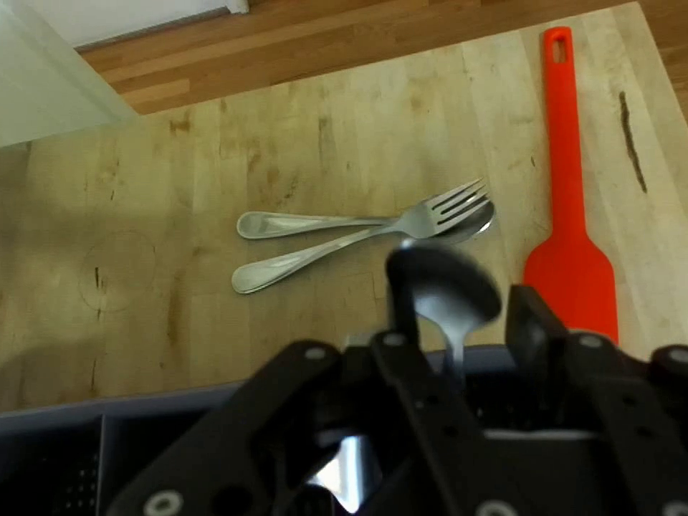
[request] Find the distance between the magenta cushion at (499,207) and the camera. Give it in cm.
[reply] I can't find the magenta cushion in this picture.
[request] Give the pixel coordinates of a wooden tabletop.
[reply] (293,322)
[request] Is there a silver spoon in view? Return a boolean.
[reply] True
